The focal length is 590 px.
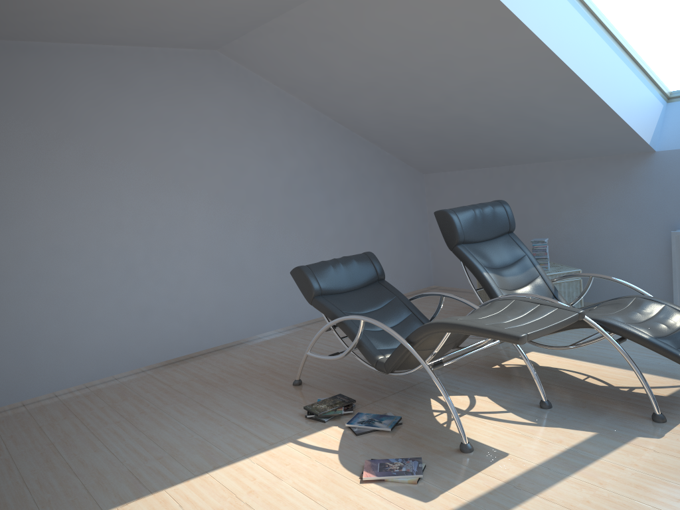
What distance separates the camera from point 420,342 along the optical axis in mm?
3536

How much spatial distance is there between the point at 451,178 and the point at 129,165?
378 cm

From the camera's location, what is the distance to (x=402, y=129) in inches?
251

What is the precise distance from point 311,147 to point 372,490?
428 centimetres

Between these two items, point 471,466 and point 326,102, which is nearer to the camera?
point 471,466

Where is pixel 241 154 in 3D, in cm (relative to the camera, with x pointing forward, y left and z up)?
(598, 100, 102)

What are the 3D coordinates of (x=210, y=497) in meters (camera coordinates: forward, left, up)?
(3.08, 0.68, -1.27)

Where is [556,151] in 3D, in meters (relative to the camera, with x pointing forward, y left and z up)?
(5.85, -2.15, 1.03)

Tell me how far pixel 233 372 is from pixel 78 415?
4.14ft

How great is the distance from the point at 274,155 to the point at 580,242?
328 centimetres

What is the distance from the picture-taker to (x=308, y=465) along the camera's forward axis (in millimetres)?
3306

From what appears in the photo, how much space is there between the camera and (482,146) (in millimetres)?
6219

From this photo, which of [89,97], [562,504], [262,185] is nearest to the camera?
[562,504]

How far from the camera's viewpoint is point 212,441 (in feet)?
12.4

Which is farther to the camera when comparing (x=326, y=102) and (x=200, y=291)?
(x=326, y=102)

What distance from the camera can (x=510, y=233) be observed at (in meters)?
4.82

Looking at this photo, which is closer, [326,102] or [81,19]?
[81,19]

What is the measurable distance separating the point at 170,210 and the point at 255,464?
2.93m

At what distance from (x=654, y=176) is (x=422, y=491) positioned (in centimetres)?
390

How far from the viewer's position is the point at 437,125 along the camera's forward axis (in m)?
6.03

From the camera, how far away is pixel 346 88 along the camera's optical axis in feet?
19.0

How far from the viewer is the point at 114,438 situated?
3.98 metres

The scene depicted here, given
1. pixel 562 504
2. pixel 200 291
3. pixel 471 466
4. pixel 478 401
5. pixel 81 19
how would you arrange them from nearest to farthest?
pixel 562 504 → pixel 471 466 → pixel 478 401 → pixel 81 19 → pixel 200 291
